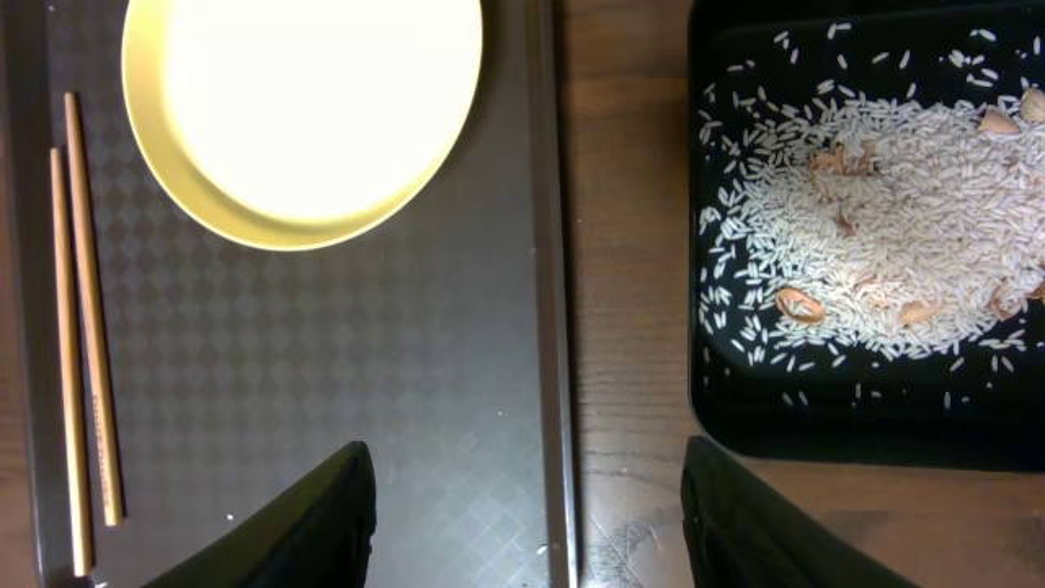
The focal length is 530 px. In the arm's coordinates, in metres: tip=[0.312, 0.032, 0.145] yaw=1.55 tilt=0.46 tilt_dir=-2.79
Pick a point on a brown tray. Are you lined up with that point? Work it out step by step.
Brown tray: at (327, 407)
Going straight down, the gripper lands at: (578, 367)
Gap right in the image ≈ -0.127 m
Gap up in the image ≈ -0.025 m
Image right, in the arm's axes = (cos(yaw), sin(yaw)) = (cos(1.55), sin(1.55)) = (0.021, 1.000)
Image up, in the arm's axes = (-sin(yaw), cos(yaw)) = (-1.000, 0.021)
Move = gap right × image right + gap up × image up = -0.127 × (0.021, 1.000) + (-0.025) × (-1.000, 0.021) = (0.022, -0.128) m
Goal = tip + move = (0.312, 0.032) + (0.022, -0.128) = (0.334, -0.096) m
Distance to move = √(0.022² + (-0.128)²) = 0.130 m
Lined up (within 0.02 m)? 0.130 ≥ 0.02, so no
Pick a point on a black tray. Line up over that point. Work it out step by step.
Black tray: at (704, 327)
Going straight down, the gripper lands at: (578, 367)
Gap right in the image ≈ 0.056 m
Gap up in the image ≈ 0.019 m
Image right, in the arm's axes = (cos(yaw), sin(yaw)) = (cos(1.55), sin(1.55)) = (0.021, 1.000)
Image up, in the arm's axes = (-sin(yaw), cos(yaw)) = (-1.000, 0.021)
Move = gap right × image right + gap up × image up = 0.056 × (0.021, 1.000) + 0.019 × (-1.000, 0.021) = (-0.018, 0.056) m
Goal = tip + move = (0.312, 0.032) + (-0.018, 0.056) = (0.294, 0.088) m
Distance to move = √((-0.018)² + 0.056²) = 0.059 m
Lined up to begin with (within 0.02 m)? 0.059 ≥ 0.02, so no
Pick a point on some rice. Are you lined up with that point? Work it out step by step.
Rice: at (884, 195)
Going straight down, the gripper lands at: (578, 367)
Gap right in the image ≈ 0.124 m
Gap up in the image ≈ 0.075 m
Image right, in the arm's axes = (cos(yaw), sin(yaw)) = (cos(1.55), sin(1.55)) = (0.021, 1.000)
Image up, in the arm's axes = (-sin(yaw), cos(yaw)) = (-1.000, 0.021)
Move = gap right × image right + gap up × image up = 0.124 × (0.021, 1.000) + 0.075 × (-1.000, 0.021) = (-0.072, 0.126) m
Goal = tip + move = (0.312, 0.032) + (-0.072, 0.126) = (0.240, 0.158) m
Distance to move = √((-0.072)² + 0.126²) = 0.145 m
Lined up (within 0.02 m)? 0.145 ≥ 0.02, so no
